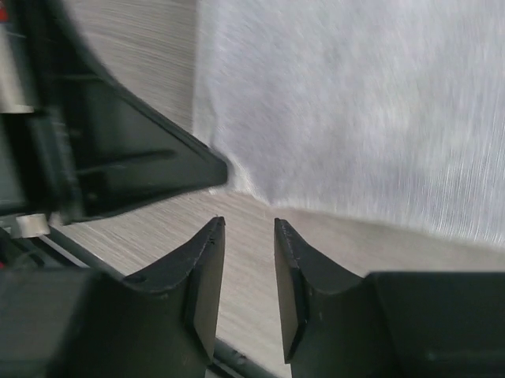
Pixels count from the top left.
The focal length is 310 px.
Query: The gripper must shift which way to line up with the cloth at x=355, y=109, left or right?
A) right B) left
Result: A) right
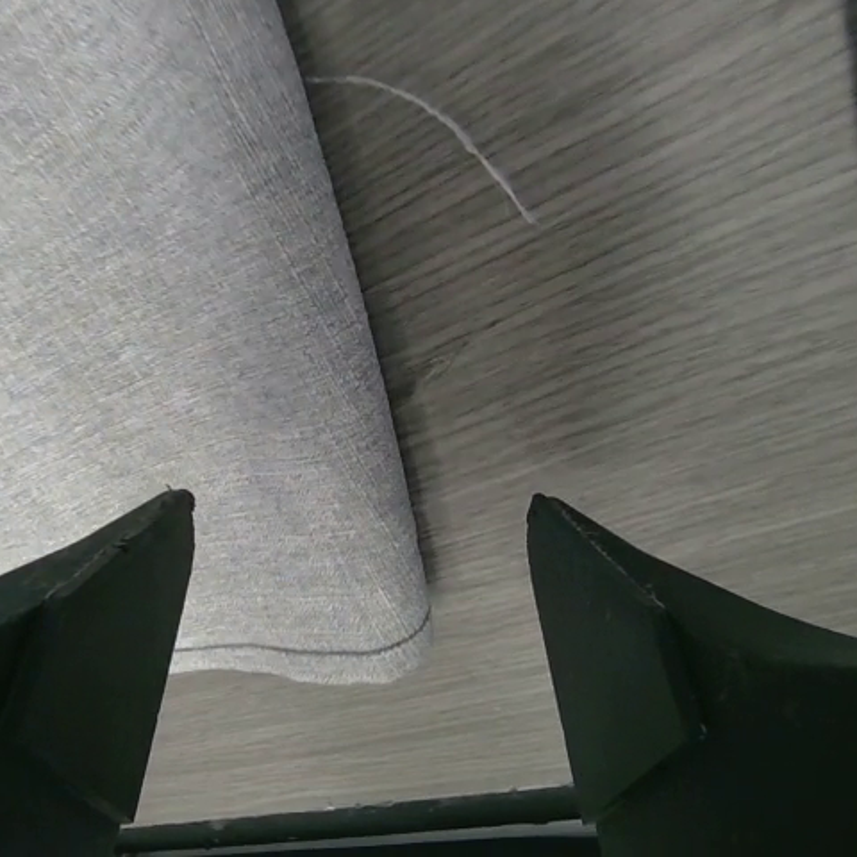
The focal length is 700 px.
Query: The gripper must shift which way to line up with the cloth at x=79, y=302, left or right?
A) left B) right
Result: A) left
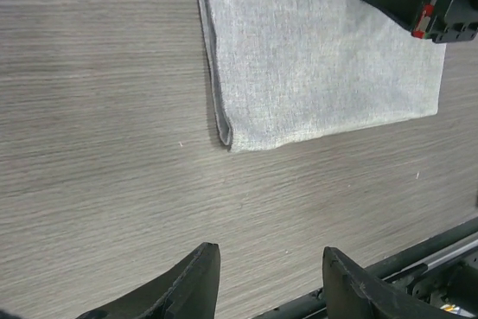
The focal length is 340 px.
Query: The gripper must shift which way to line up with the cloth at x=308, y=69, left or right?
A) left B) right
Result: B) right
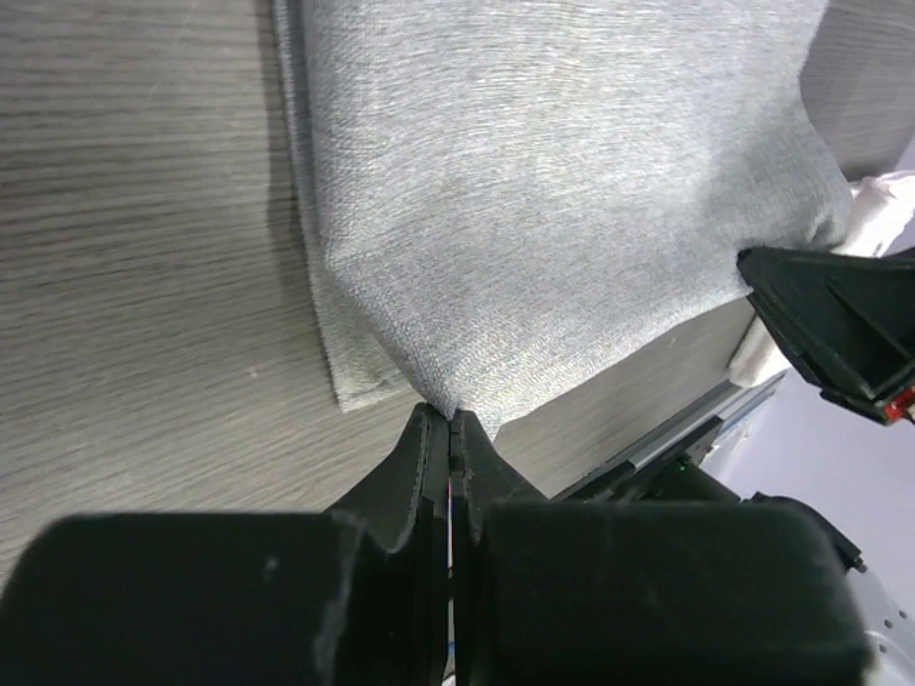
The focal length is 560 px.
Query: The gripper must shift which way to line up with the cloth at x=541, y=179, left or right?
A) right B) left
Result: A) right
